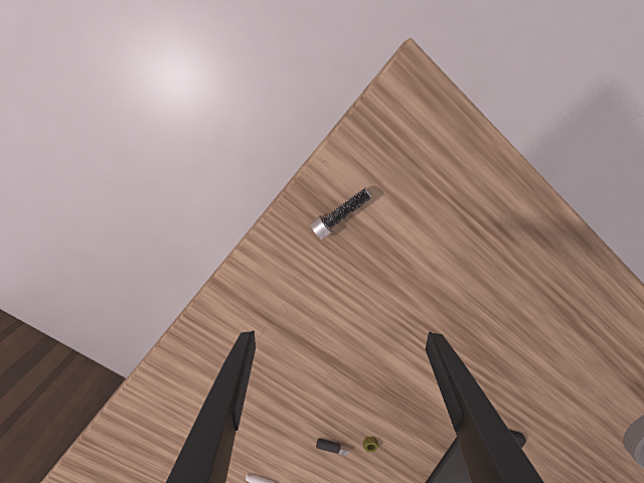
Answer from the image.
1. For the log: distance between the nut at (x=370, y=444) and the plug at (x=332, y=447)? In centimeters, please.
4.6 centimetres
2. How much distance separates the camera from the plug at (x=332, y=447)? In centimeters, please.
42.2 centimetres
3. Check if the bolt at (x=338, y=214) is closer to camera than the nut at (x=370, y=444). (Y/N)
Y
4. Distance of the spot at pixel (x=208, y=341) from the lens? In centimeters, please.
37.2 centimetres
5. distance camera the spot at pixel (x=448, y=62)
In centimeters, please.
108.6 centimetres
